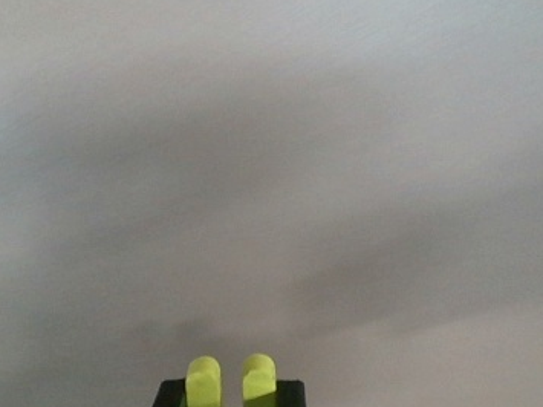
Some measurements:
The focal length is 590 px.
Q: Find the depth of pixel 497,285.
[a] 35mm
[b] 113mm
[c] 63mm
[d] 205mm
A: d
Q: Find the depth of pixel 300,335.
[a] 104mm
[b] 210mm
A: b
Q: Find the depth of pixel 81,211.
[a] 200mm
[b] 122mm
A: a
Q: Find the depth of pixel 419,322.
[a] 209mm
[b] 96mm
A: a
Q: Find the depth of pixel 81,375.
[a] 370mm
[b] 125mm
[c] 215mm
A: c
Q: Find the depth of pixel 416,352.
[a] 351mm
[b] 212mm
A: b
